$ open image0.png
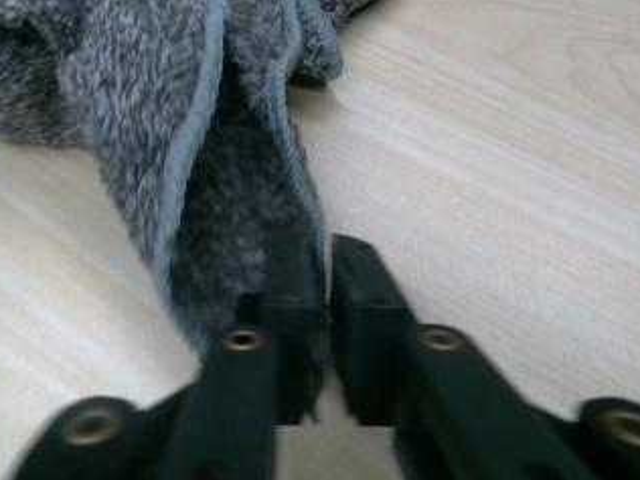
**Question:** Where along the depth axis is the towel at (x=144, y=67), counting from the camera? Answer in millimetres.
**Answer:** 95 mm

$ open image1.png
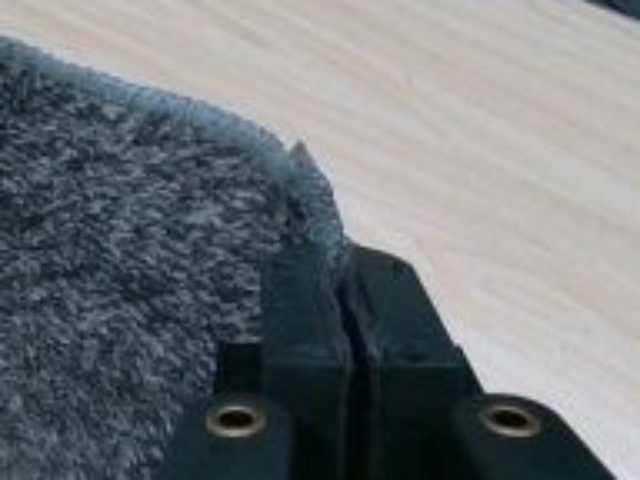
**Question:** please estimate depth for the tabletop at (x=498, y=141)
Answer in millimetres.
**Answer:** 287 mm

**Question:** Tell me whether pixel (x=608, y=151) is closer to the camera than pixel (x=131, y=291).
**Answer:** no

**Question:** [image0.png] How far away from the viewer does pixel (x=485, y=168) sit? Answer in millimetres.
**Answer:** 138 mm

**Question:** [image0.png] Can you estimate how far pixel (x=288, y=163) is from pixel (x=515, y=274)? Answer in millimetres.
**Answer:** 71 mm

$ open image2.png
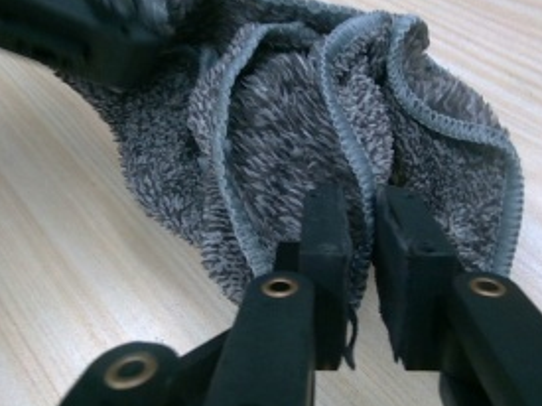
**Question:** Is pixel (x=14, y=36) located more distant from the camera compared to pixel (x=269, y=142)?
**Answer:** yes

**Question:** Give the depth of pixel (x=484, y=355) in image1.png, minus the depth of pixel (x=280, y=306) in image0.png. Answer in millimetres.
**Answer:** 155 mm

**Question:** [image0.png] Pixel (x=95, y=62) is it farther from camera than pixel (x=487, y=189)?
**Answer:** no

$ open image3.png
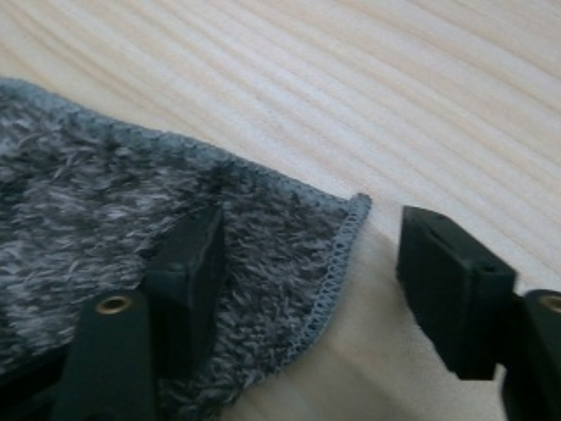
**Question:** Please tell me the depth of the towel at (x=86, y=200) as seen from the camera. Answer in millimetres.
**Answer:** 98 mm

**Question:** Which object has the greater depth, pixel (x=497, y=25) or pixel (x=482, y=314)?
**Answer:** pixel (x=497, y=25)

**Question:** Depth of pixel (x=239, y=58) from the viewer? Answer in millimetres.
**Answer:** 133 mm

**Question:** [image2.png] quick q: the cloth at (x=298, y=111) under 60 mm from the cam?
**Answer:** no

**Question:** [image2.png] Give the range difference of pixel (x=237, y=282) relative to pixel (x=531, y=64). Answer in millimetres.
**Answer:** -81 mm

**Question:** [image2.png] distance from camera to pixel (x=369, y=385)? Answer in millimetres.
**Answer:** 137 mm

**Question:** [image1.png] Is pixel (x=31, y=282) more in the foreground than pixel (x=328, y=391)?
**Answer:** no

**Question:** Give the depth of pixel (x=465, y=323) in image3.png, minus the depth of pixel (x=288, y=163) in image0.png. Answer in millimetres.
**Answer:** -28 mm

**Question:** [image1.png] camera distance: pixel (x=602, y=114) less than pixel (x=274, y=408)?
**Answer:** no

